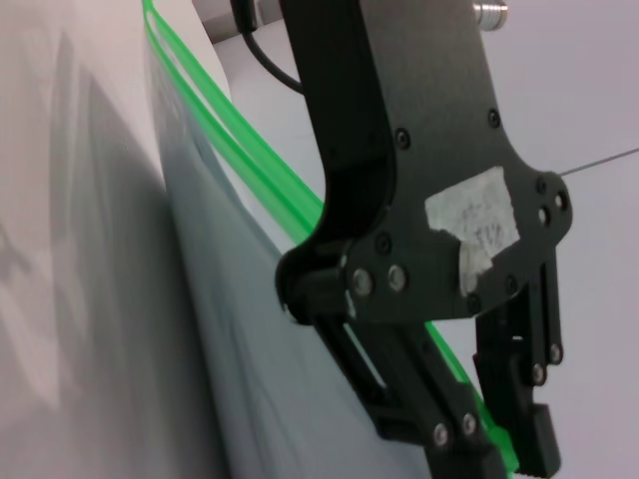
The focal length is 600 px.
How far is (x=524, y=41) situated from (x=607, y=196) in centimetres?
19.6

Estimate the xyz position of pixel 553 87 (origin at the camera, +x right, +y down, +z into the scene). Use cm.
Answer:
(21.3, -14.4, 57.2)

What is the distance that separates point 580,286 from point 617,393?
0.083 meters

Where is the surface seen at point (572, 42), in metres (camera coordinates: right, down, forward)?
(0.238, -0.192, 0.591)

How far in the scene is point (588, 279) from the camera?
0.467 meters

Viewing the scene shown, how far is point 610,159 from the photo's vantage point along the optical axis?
518mm

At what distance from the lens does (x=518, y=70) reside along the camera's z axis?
0.593m

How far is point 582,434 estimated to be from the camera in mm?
412

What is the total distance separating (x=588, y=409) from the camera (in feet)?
1.376

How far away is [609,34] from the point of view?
58.4cm

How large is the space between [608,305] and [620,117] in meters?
0.183

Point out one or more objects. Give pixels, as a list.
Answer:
- zipper [251, 165]

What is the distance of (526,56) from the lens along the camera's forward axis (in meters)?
0.598

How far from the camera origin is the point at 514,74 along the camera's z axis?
1.940ft

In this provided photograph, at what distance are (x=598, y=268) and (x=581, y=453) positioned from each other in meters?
0.142
